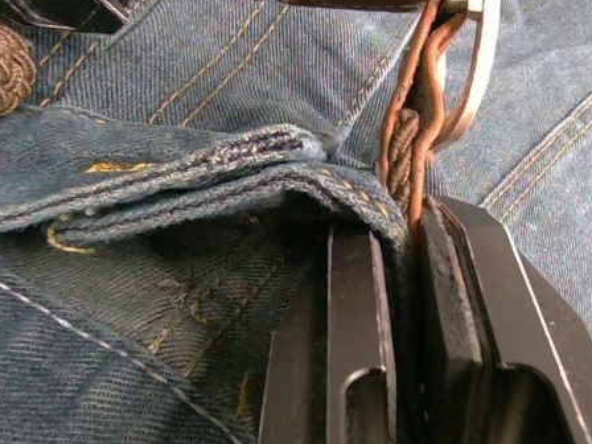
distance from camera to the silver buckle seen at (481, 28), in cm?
approx. 7.9 centimetres
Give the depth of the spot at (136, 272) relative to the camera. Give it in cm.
approx. 10.3 centimetres
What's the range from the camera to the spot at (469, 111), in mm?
approx. 82 millimetres
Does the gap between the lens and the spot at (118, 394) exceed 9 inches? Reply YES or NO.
NO
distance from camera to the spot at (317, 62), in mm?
approx. 150 millimetres
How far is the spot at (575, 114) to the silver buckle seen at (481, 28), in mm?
approx. 140 millimetres
